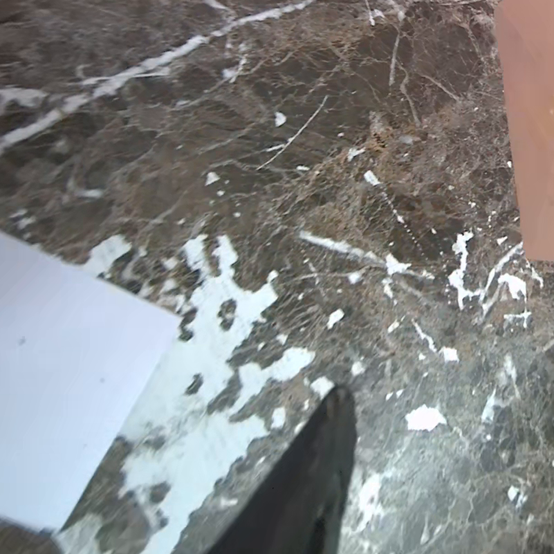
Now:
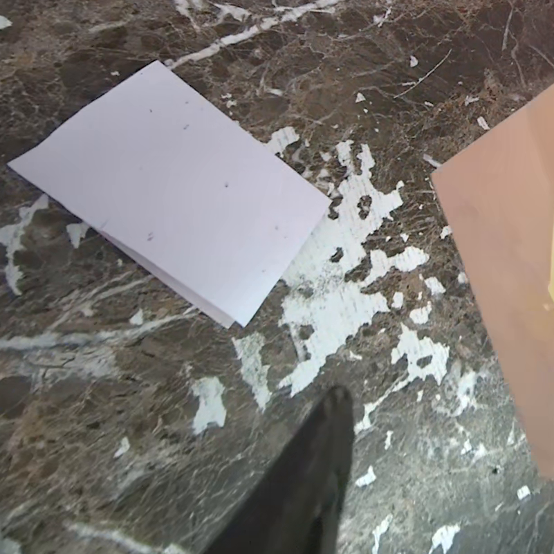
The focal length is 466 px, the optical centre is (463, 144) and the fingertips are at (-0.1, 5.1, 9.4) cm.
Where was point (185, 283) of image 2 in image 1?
out of view
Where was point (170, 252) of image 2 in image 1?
out of view
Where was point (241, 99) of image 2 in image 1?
[41, 214]
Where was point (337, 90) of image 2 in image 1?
[180, 174]
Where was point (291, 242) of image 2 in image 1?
[127, 388]
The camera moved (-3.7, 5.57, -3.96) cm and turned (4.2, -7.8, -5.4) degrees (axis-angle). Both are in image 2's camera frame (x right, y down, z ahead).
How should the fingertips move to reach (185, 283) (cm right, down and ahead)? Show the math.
In image 1: out of view, so can't triangulate
Estimated depth: about 22.6 cm
Right of the camera: about -13.5 cm
Down from the camera: about 6.3 cm
Offset = (right, down, depth) - fingertips = (-13.5, 6.3, 22.6) - (-0.1, 5.1, 9.4) = (-13.4, 1.2, 13.2) cm
Between the fingers? no
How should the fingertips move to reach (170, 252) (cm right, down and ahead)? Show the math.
In image 1: out of view, so can't triangulate
Estimated depth: about 22.7 cm
Right of the camera: about -14.3 cm
Down from the camera: about 4.9 cm
Offset = (right, down, depth) - fingertips = (-14.3, 4.9, 22.7) - (-0.1, 5.1, 9.4) = (-14.2, -0.2, 13.3) cm
Between the fingers? no
